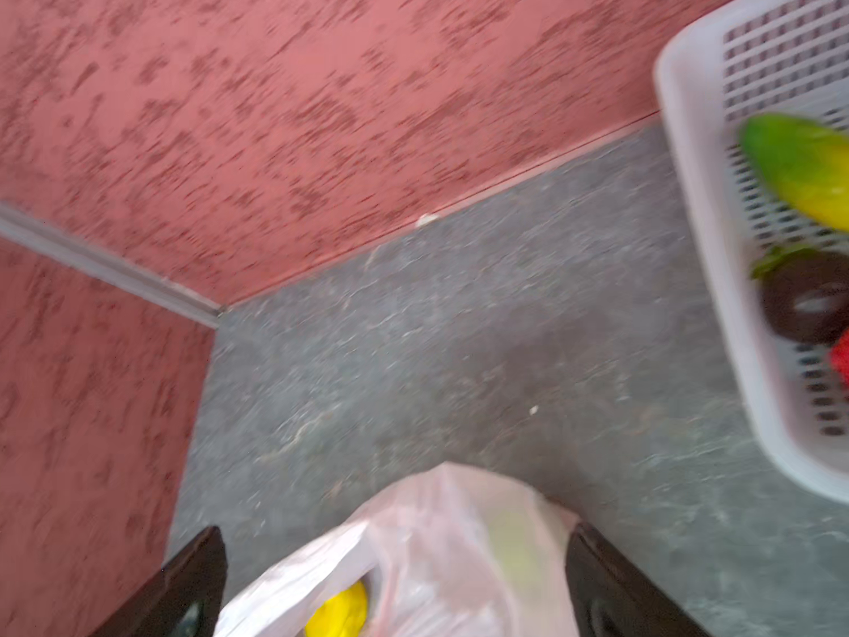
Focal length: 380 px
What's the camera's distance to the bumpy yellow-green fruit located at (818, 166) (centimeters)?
27.3
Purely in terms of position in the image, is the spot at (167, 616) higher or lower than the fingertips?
Lower
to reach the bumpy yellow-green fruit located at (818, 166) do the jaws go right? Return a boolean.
True
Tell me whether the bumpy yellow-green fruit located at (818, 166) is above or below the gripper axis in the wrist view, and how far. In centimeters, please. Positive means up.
+6.3
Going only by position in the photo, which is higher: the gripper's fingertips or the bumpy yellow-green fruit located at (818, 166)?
The bumpy yellow-green fruit located at (818, 166)
